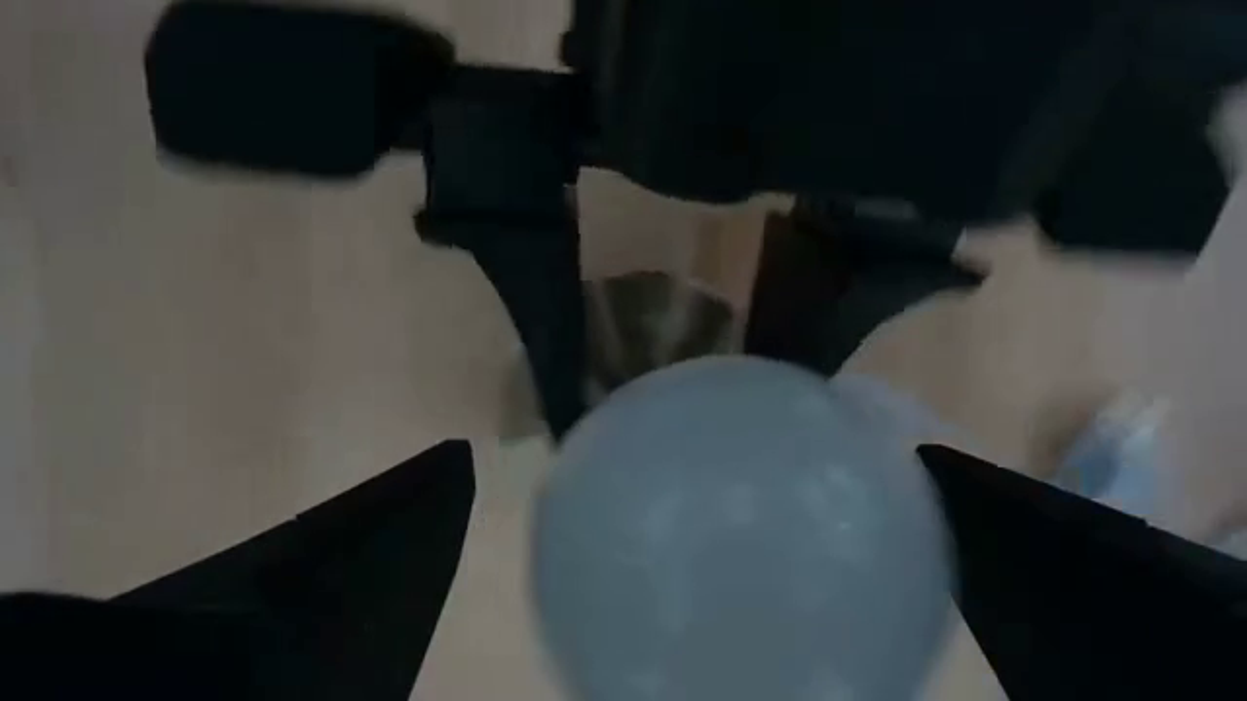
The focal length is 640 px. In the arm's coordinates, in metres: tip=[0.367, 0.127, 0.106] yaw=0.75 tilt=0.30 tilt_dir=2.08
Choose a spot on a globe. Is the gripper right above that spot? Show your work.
Globe: at (741, 526)
Spot straight below the gripper: (691, 461)
Gap right in the image ≈ 0.002 m
Gap up in the image ≈ -0.002 m
Image right, in the arm's axes = (cos(yaw), sin(yaw)) = (cos(0.75), sin(0.75)) = (0.732, 0.682)
Image up, in the arm's axes = (-sin(yaw), cos(yaw)) = (-0.682, 0.732)
Move = gap right · image right + gap up · image up = 0.002 · (0.732, 0.682) + (-0.002) · (-0.682, 0.732) = (0.003, 0.000) m
Target = tip + move = (0.367, 0.127) + (0.003, 0.000) = (0.370, 0.127) m
Distance to move = √(0.003² + 0.000²) = 0.003 m
Lined up (within 0.02 m)? 0.003 < 0.02, so yes
